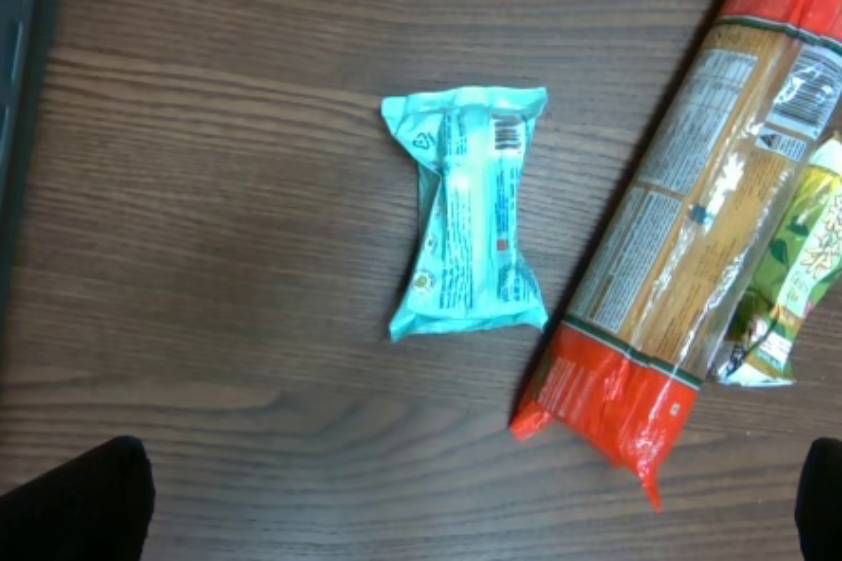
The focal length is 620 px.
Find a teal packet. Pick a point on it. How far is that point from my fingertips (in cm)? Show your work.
Where the fingertips would meet: at (458, 473), depth ≈ 9.5 cm
Teal packet: at (467, 211), depth ≈ 30.1 cm
Ahead = object depth − fingertip depth = 30.1 − 9.5 = 20.6 cm
Right of the fingertips ≈ 0.2 cm
Down from the fingertips ≈ -5.5 cm
Distance = √(ahead² + right² + down²) = √(20.6² + 0.2² + (-5.5)²) = 21.3 cm
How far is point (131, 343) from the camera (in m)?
0.317
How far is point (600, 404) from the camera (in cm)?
29.8
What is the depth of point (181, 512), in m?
0.321
